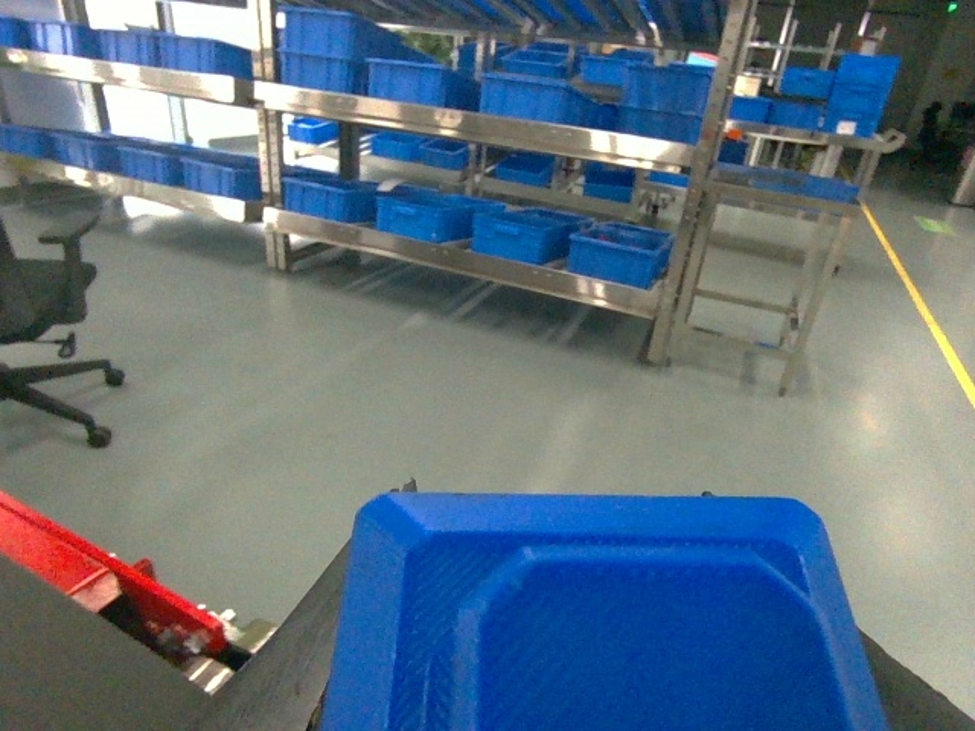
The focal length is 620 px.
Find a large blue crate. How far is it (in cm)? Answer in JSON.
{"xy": [540, 612], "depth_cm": 6.0}
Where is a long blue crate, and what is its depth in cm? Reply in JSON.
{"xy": [412, 82], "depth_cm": 239.2}
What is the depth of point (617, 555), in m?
0.062
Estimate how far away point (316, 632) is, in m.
0.070
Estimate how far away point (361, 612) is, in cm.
6.8
